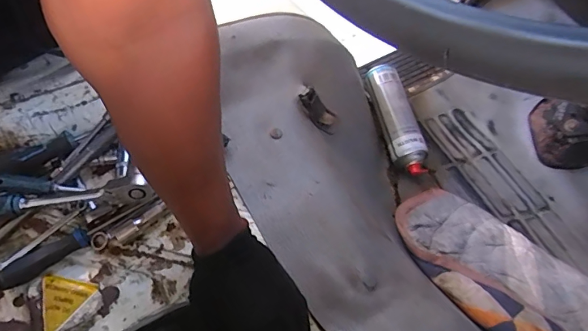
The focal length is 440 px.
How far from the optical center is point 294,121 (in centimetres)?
59.6

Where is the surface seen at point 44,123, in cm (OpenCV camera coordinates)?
(-31.6, -5.3, 55.6)

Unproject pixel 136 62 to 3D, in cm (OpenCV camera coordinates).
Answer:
(-9.7, -6.3, 26.8)

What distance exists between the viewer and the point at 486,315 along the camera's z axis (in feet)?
1.944

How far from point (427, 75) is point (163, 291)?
2.335 ft

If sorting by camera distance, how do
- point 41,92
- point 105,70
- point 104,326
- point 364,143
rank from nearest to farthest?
point 105,70, point 104,326, point 41,92, point 364,143

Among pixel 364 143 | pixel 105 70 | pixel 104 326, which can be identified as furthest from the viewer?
pixel 364 143

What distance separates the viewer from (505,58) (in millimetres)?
117

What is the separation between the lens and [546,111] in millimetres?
786

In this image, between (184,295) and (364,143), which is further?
(364,143)

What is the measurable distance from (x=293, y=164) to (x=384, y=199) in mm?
245

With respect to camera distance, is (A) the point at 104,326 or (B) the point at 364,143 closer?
(A) the point at 104,326

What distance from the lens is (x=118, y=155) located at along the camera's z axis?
54.3 cm

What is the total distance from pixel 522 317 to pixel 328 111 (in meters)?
0.385

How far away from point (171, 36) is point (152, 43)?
0.47 inches

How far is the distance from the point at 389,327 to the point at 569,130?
1.744 ft

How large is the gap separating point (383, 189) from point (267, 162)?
0.274m

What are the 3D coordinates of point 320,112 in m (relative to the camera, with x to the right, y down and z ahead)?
(0.040, -0.078, 0.648)

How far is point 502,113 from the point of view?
0.847 meters

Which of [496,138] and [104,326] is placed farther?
[496,138]

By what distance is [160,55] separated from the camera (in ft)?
0.883

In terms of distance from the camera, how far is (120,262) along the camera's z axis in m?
0.491

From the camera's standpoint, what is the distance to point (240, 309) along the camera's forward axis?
0.432m
